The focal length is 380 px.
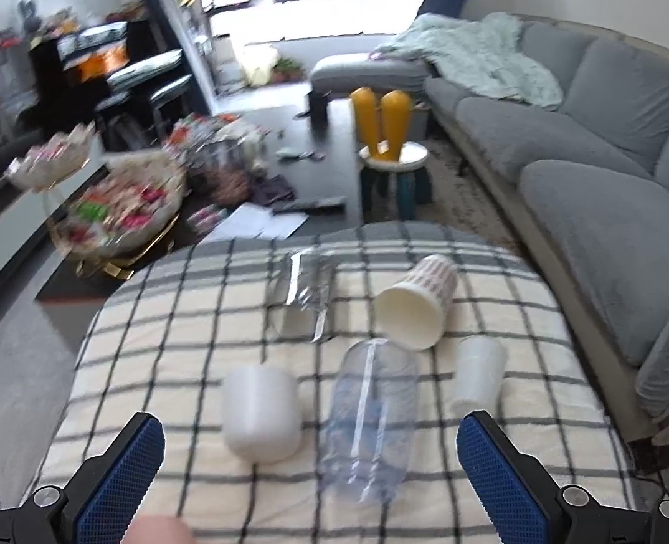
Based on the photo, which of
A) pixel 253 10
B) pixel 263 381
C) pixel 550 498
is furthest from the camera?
pixel 253 10

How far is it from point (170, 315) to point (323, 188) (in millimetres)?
526

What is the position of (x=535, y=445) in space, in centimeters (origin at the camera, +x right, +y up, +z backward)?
(18.2, -14.8, -28.2)

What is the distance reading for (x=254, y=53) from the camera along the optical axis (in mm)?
3961

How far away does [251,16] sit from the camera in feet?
12.232

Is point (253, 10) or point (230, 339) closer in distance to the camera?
point (230, 339)

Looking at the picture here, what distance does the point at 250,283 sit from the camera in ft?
1.567

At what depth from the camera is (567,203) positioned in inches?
31.72

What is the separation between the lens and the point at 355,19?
382.2 cm

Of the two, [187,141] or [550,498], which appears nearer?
[550,498]

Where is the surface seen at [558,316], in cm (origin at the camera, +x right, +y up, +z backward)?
(26.8, -4.6, -40.0)

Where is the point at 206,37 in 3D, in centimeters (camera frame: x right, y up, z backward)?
(-143.8, 282.1, -374.5)

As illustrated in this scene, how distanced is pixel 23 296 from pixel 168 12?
2.605m

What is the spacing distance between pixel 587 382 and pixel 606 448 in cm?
8.1

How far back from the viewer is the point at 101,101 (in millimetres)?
1831

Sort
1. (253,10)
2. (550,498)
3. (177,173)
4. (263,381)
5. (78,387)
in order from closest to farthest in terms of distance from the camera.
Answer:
(550,498) → (263,381) → (78,387) → (177,173) → (253,10)

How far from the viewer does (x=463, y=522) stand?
0.786ft

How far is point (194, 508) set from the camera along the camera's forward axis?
0.844ft

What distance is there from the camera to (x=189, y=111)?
294.2cm

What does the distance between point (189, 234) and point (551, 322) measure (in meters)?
0.670

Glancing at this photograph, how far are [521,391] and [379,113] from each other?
3.785 ft

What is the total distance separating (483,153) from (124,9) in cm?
304.0

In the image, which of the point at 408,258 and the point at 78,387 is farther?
the point at 408,258
